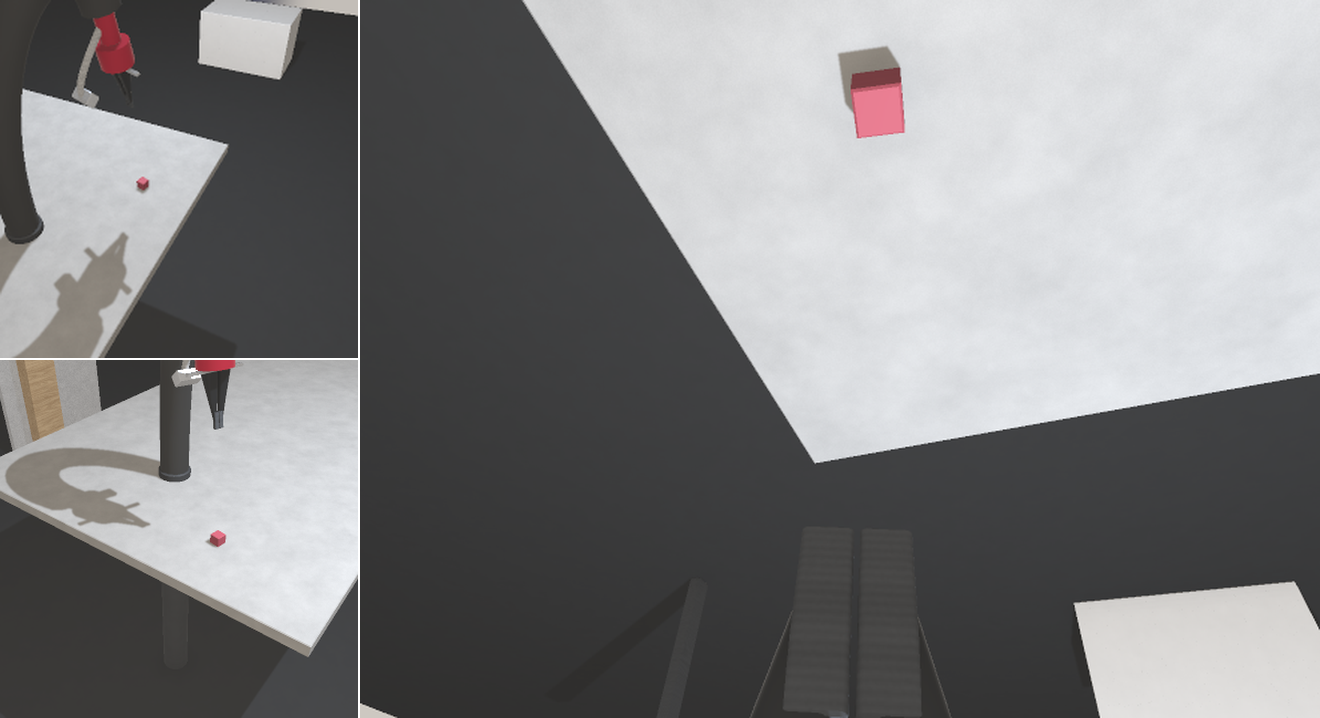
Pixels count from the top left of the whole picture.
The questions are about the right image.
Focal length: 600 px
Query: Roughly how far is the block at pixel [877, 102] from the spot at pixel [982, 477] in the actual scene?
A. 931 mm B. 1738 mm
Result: B
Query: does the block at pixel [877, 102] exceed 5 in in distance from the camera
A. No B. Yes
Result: B
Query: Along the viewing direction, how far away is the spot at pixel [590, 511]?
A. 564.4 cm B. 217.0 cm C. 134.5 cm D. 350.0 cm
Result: B
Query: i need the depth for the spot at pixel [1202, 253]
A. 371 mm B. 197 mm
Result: A
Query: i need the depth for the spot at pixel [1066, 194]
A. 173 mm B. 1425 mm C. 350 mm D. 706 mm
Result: C
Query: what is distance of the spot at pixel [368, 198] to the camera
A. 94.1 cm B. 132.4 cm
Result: B
